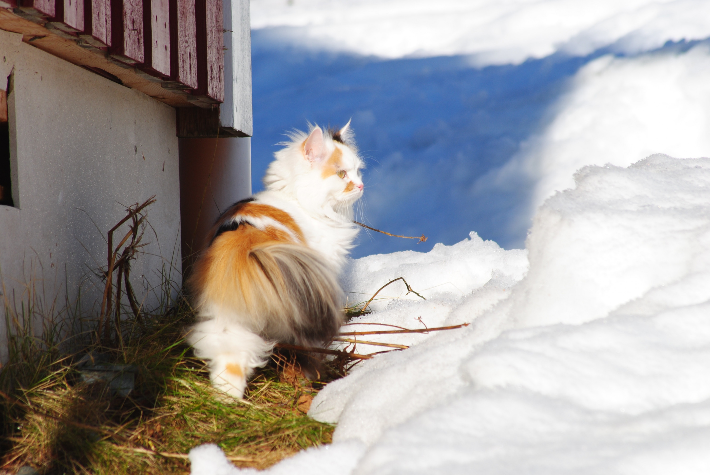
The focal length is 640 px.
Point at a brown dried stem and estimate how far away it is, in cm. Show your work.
Location: (121, 269)
Edges: (105, 341), (136, 204)
Size in pixels = sqrt((136 - 105)^2 + (341 - 204)^2) = 140 px
True size: about 20.0 cm
Distance = focal length * true size / size in pixels = 640 * 20.0 / 140 = 91.4 cm
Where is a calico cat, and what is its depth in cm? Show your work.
Location: (279, 260)
Edges: (215, 385), (347, 123)
Size in pixels = sqrt((347 - 215)^2 + (385 - 123)^2) = 293 px
True size: about 39.7 cm
Distance = focal length * true size / size in pixels = 640 * 39.7 / 293 = 86.7 cm
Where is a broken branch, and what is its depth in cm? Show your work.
Location: (399, 331)
Edges: (338, 334), (468, 324)
Size in pixels = sqrt((468 - 338)^2 + (334 - 324)^2) = 130 px
True size: about 18.2 cm
Distance = focal length * true size / size in pixels = 640 * 18.2 / 130 = 89.6 cm
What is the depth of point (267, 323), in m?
0.84
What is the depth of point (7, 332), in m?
0.80
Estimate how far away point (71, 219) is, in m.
0.94
